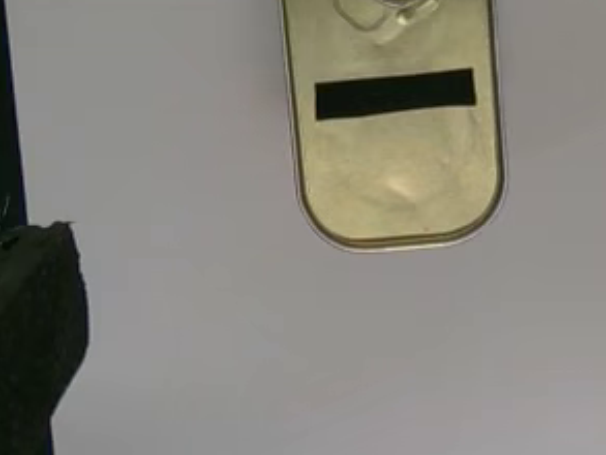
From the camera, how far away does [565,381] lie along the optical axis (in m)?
0.275

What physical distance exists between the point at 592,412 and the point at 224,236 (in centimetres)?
14.1

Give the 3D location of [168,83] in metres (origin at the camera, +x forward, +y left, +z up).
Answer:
(0.264, 0.042, 0.046)

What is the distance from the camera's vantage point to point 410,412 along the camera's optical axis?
0.919 feet

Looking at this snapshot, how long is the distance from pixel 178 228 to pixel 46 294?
6.41 inches

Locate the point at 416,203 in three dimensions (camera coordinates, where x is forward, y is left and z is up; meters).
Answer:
(0.218, -0.031, 0.006)

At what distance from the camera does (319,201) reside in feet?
0.725

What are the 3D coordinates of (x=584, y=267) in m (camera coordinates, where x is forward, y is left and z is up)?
(0.266, -0.095, -0.014)

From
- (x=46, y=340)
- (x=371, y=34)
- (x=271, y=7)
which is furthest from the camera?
(x=271, y=7)

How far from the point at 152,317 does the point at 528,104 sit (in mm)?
142

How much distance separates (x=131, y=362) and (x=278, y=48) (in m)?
0.115

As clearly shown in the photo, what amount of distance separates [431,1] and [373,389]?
0.135 m

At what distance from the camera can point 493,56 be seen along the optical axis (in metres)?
0.210

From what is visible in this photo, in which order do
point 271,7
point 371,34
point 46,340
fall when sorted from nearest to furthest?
1. point 46,340
2. point 371,34
3. point 271,7

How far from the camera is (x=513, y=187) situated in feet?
0.862

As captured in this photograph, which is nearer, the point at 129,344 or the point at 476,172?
the point at 476,172

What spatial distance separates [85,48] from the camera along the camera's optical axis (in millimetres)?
263

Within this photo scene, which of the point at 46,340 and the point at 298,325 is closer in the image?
the point at 46,340

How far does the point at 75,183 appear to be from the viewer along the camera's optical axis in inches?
10.70

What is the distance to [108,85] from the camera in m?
0.265

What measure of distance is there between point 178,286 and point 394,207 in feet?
0.295

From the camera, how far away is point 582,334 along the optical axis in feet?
0.889

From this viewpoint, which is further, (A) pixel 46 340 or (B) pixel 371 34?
(B) pixel 371 34
